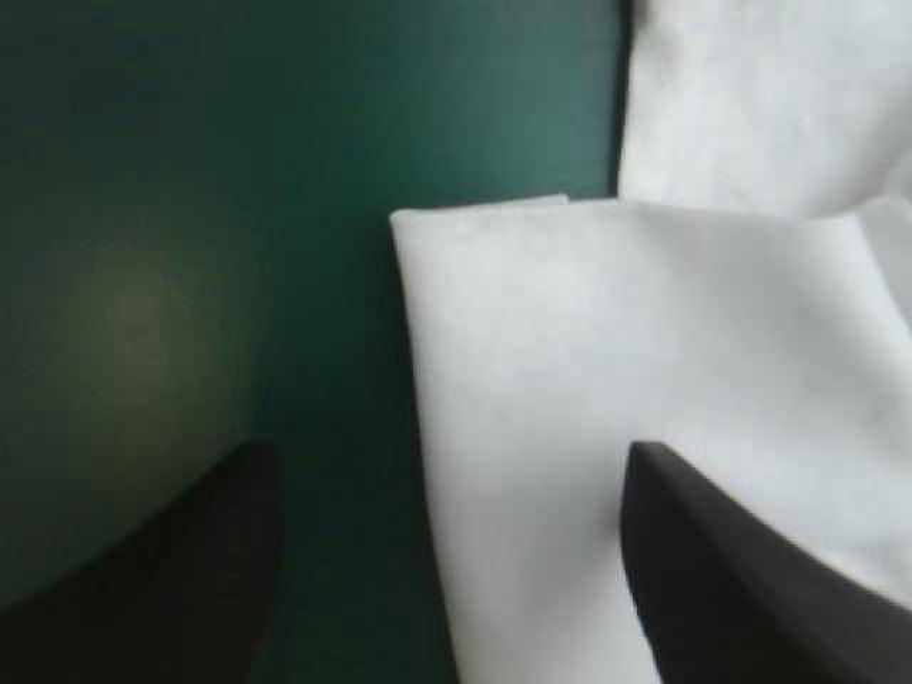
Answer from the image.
Query: how much to move the arm left or right and up or down so it lines up with the white cloth seen at (580, 328)
Reply in plain English.
Result: 2.5cm to the right and 1.9cm up in the gripper's frame.
Query: Distance the end effector must still advance to draw level with the bare teal-green desk cover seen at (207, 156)? Reply in plain English.
Result: The bare teal-green desk cover: 4.0cm.
Query: The gripper must shift which way to line up with the bare teal-green desk cover, left or right? Reply in plain English.
Result: Pretty sure it's left.
Query: How far away along the pointing direction is the white cloth seen at (580, 328) from the gripper fingertips? Reply in plain English.
Result: Roughly 2.8cm.
Query: on the wrist cam picture how far up or down is the bare teal-green desk cover from where the fingers aim
Reply in plain English.
Result: Nudge it 5.0cm up.
